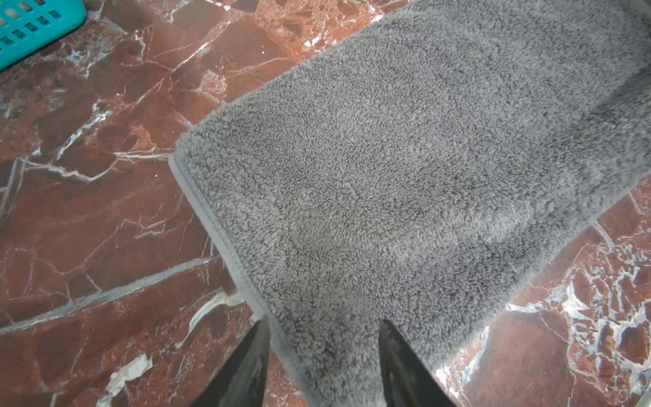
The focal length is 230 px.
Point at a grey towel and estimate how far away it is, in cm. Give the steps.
Location: (387, 185)
Opposite edges: (367, 27), (519, 285)
Apparent span = √((519 − 367)² + (285 − 27)²) = 299 px
Actual span ≈ 19.9 cm
Distance from the camera = focal length × actual span ÷ apparent span = 230 × 19.9 ÷ 299 = 15.3 cm
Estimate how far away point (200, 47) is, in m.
0.216
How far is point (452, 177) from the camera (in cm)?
14.7
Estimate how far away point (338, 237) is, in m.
0.138
